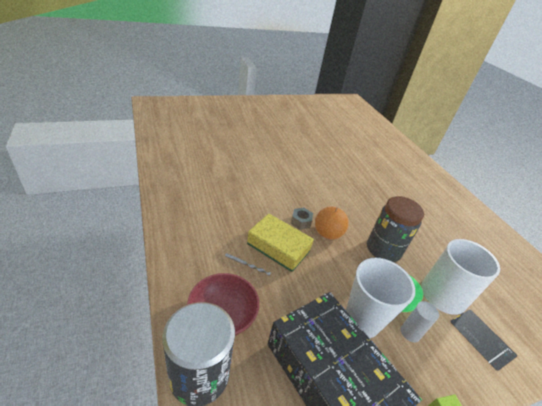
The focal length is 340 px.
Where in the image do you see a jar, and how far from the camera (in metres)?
[395, 228], 0.559 metres

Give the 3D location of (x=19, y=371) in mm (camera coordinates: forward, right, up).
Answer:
(1075, -797, -536)

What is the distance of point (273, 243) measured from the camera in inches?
22.28

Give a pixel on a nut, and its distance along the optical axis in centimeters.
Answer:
[301,215], 66.8 centimeters

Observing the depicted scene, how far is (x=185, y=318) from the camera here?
0.362m

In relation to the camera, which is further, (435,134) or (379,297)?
(435,134)

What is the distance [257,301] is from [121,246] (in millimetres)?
1210

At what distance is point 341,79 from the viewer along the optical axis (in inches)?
79.05

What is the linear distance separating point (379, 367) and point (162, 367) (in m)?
0.267

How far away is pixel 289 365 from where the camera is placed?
0.424 m

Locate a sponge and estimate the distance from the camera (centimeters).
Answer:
(279, 242), 56.9 centimeters

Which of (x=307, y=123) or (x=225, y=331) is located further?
(x=307, y=123)

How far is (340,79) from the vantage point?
2016 mm

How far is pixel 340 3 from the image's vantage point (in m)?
1.937

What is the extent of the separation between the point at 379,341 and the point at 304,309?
13.8 centimetres

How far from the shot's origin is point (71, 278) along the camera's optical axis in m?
1.348

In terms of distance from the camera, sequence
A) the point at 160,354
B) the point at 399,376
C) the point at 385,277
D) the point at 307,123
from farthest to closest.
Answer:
the point at 307,123
the point at 385,277
the point at 160,354
the point at 399,376

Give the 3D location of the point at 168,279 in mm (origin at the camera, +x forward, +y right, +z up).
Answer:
(524, -159, -119)

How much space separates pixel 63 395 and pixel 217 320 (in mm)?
1006

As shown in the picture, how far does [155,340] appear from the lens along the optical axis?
0.451 m

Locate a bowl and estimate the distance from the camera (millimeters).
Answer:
(229,298), 509 millimeters
